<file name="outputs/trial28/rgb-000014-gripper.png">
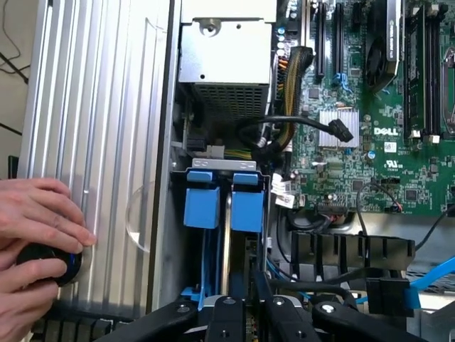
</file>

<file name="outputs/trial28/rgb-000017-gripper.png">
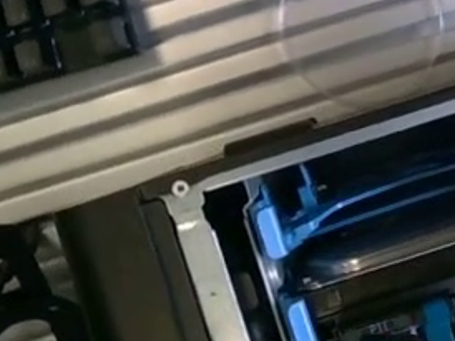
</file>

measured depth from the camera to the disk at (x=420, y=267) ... 21.5 cm.
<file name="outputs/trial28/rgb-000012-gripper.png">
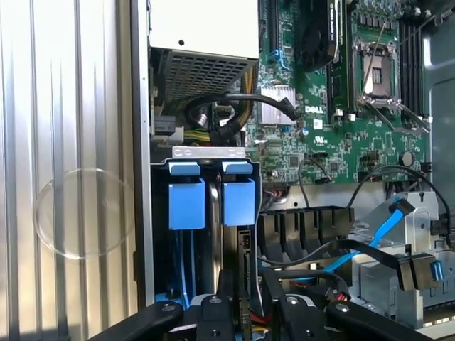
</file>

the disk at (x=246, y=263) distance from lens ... 17.5 cm.
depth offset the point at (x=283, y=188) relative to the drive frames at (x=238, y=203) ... 15.8 cm.
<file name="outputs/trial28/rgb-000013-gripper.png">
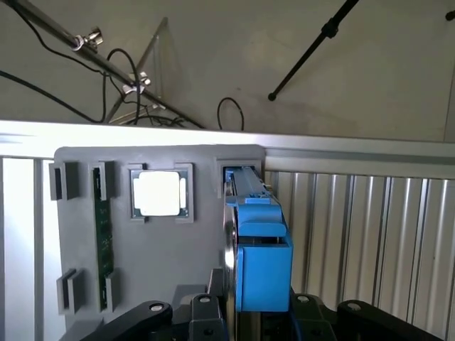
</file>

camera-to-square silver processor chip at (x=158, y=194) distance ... 26.5 cm.
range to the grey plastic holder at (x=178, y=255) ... 28.3 cm.
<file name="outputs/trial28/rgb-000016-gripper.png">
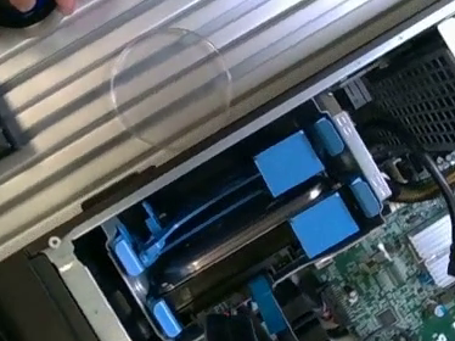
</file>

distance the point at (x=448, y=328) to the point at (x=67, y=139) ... 32.2 cm.
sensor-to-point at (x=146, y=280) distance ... 23.0 cm.
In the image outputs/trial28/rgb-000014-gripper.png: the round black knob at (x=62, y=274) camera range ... 31.8 cm.
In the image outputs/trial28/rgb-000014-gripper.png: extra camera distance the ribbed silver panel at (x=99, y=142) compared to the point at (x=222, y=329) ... 29.0 cm.
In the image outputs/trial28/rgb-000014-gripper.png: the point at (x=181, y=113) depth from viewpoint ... 21.1 cm.
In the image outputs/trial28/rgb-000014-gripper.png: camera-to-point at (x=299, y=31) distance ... 33.1 cm.
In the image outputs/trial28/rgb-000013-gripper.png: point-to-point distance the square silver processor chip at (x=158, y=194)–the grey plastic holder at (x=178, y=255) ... 6.8 cm.
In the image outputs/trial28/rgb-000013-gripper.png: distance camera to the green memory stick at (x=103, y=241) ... 27.0 cm.
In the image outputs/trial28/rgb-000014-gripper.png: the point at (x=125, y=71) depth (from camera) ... 38.4 cm.
